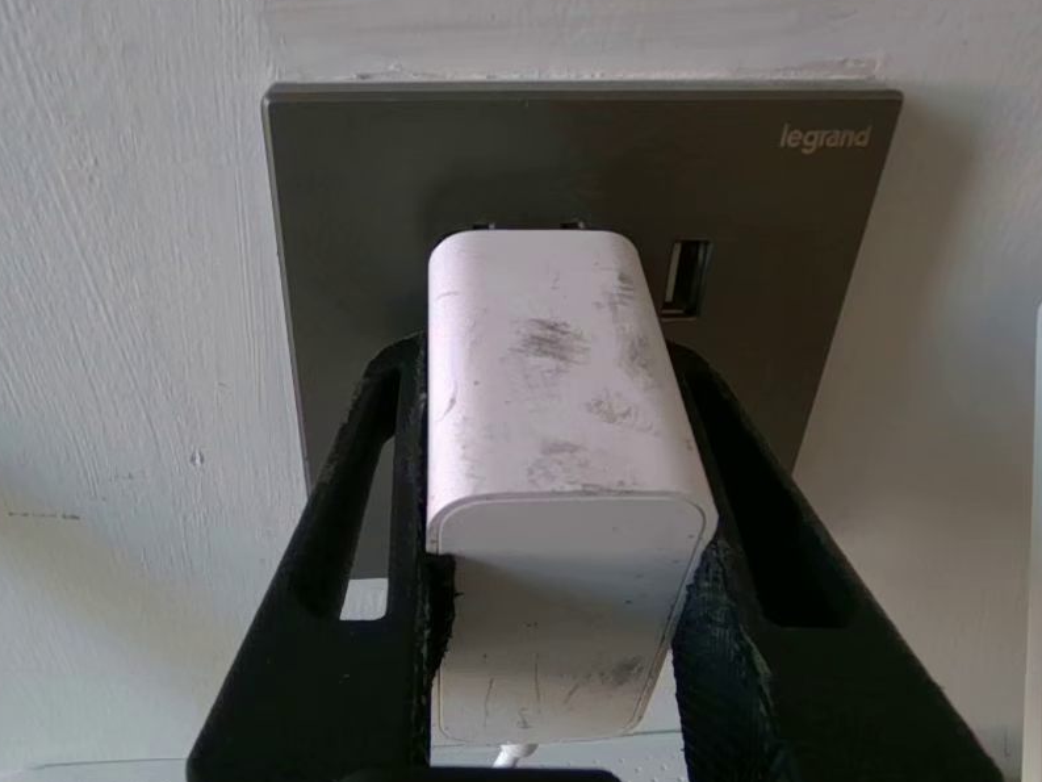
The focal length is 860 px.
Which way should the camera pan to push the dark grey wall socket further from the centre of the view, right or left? Left.
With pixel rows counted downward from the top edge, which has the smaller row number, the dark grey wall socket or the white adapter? The dark grey wall socket.
